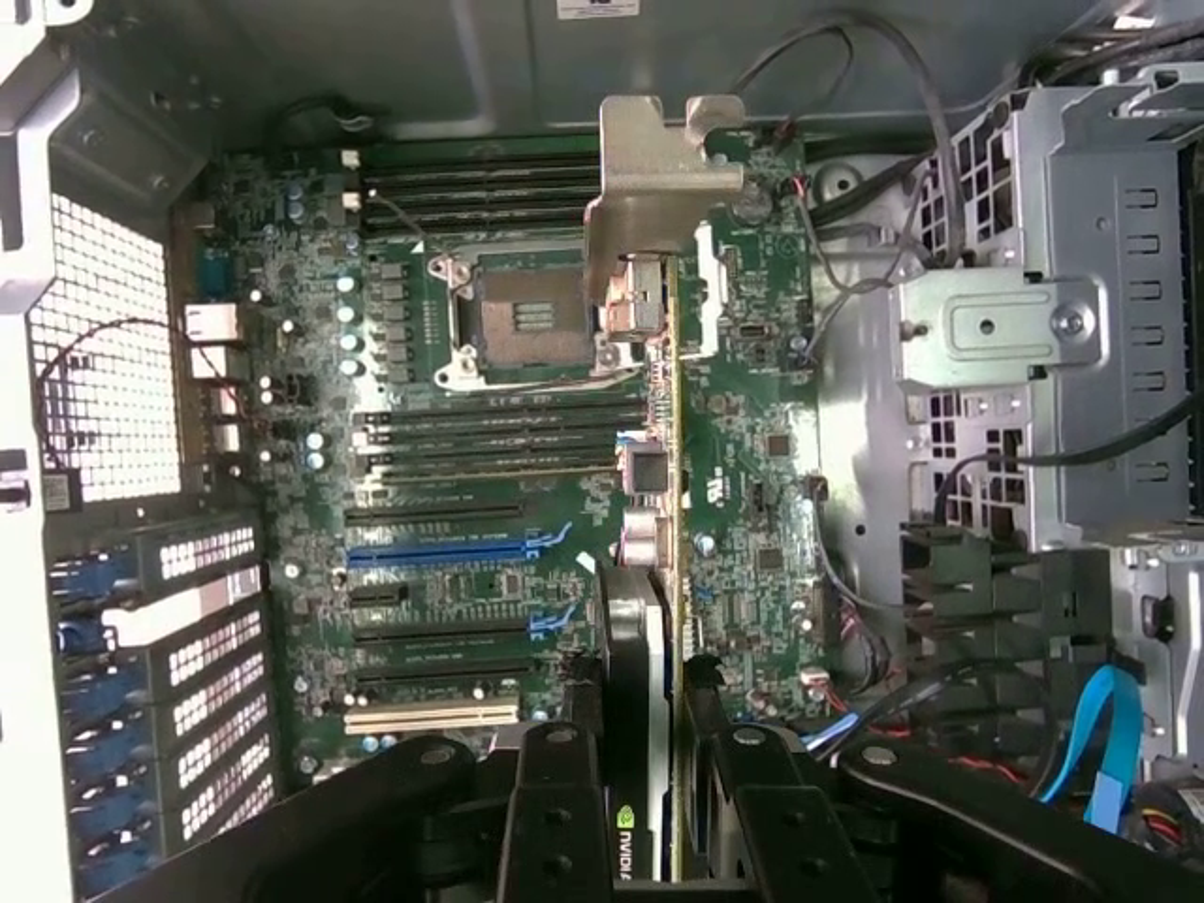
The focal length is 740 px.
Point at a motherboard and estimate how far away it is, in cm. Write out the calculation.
Location: (478, 437)
Edges: (250, 469), (815, 427)
Span in the image = sqrt((815 - 250)^2 + (469 - 427)^2) = 567 px
True span ≈ 28.7 cm
Distance from the camera = focal length * true span / span in the image = 740 * 28.7 / 567 = 37.5 cm
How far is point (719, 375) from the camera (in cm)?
38.0
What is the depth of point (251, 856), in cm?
7.8
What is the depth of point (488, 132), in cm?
36.9
